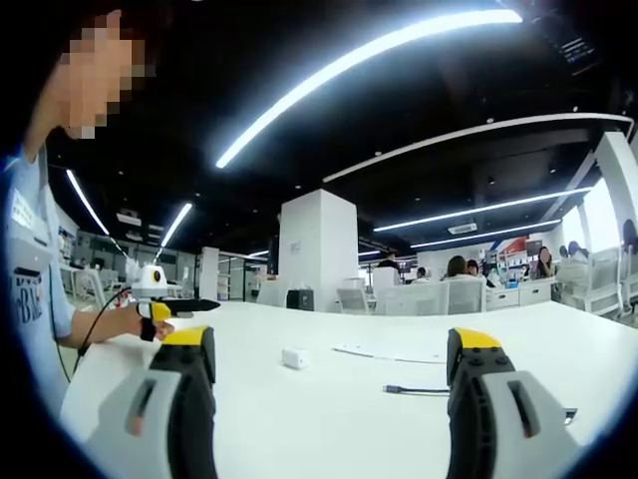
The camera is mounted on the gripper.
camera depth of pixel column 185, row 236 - 5.39 m
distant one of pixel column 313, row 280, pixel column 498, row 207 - pixel column 498, row 207
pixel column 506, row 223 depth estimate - 4.66 m
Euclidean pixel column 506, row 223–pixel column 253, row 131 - 6.78 m
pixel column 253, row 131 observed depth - 2.16 m
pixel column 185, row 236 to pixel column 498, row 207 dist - 8.82 m
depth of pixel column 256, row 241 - 5.51 m
